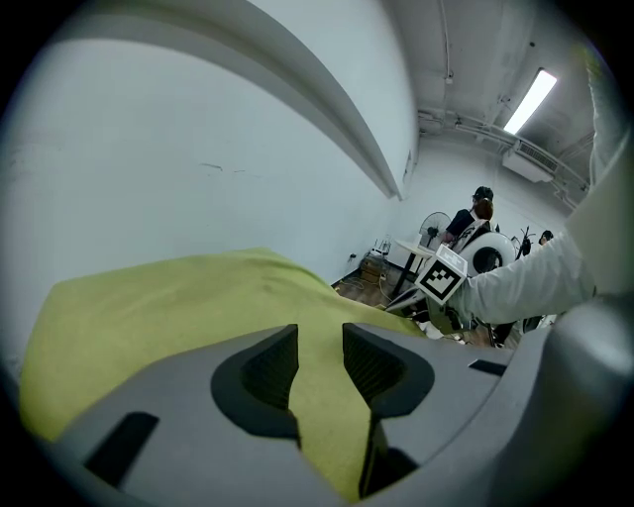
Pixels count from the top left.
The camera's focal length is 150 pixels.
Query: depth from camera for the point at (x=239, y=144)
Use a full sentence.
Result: Relative to the camera, the point at (x=239, y=144) sits at a depth of 42.2 centimeters.
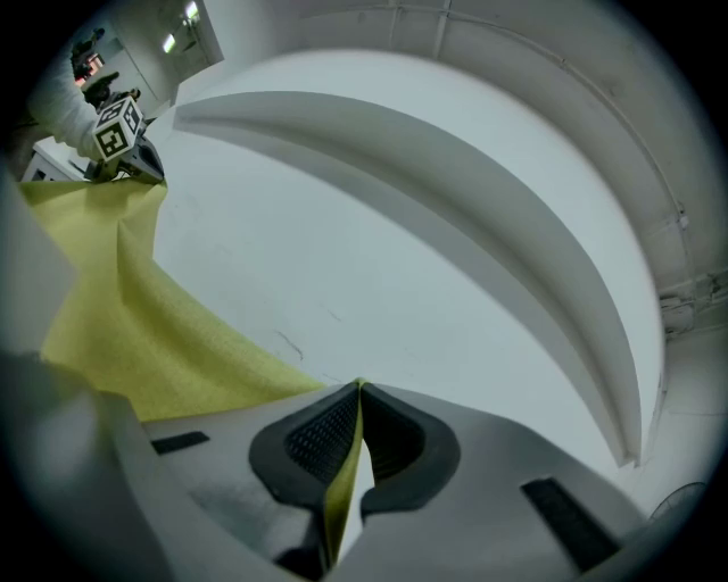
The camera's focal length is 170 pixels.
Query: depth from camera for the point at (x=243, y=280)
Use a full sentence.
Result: Relative to the camera, the point at (x=243, y=280) sits at a depth of 32.6 centimeters.
